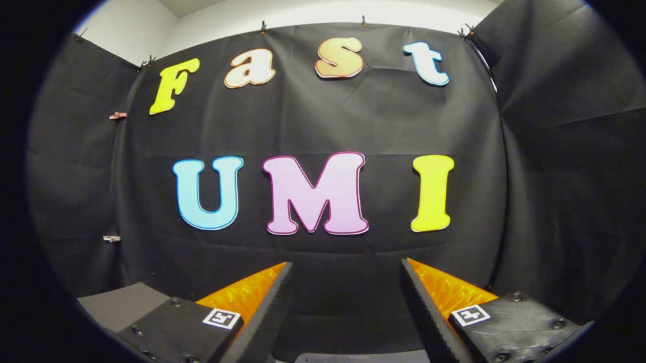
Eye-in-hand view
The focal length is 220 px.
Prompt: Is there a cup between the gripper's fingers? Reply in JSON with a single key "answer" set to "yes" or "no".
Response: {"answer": "no"}

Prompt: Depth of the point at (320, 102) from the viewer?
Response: It's roughly 73.0 cm from the lens.

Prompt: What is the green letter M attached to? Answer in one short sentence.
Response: The letter M is light purple, not green, and it is on the black cloth.

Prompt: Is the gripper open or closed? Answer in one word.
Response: Open

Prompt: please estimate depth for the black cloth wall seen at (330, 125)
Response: About 72.2 cm.

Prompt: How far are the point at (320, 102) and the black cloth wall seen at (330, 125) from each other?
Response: Approximately 10.9 cm.

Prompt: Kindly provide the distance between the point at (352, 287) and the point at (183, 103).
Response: roughly 109.7 cm

